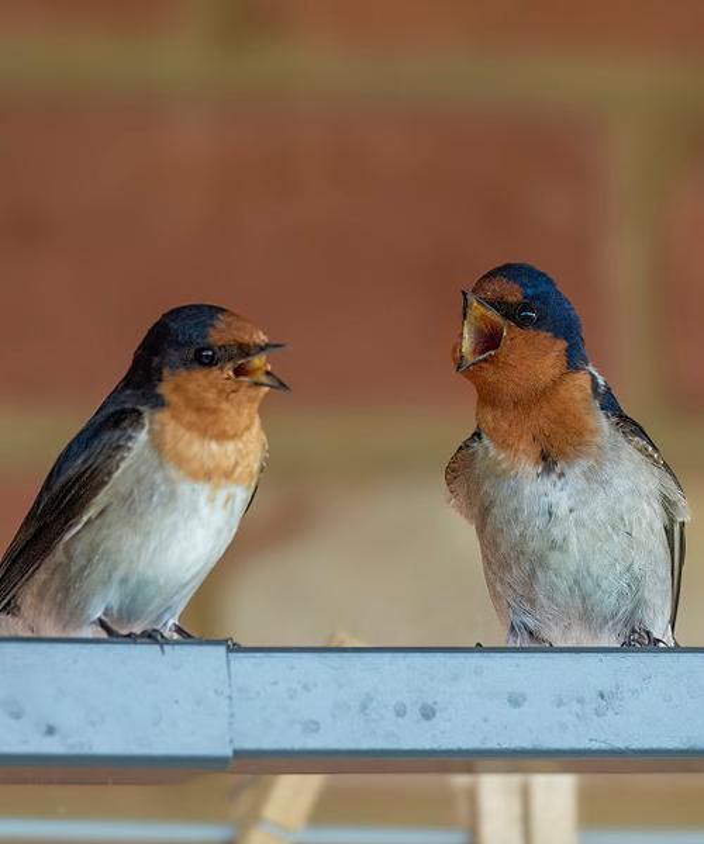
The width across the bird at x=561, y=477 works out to 4 cm.
